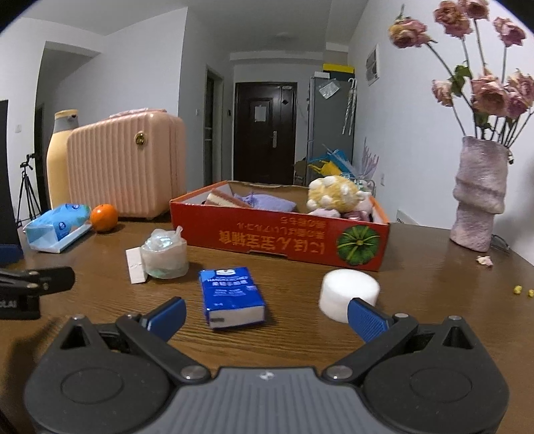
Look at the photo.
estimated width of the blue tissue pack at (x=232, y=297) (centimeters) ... 5.3
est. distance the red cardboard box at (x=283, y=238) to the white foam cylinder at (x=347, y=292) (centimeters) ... 13.8
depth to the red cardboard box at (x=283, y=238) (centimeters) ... 34.1
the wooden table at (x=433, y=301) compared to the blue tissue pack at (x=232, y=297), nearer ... blue tissue pack
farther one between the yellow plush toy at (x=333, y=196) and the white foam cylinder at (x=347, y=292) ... yellow plush toy
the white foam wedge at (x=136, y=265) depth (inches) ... 10.9
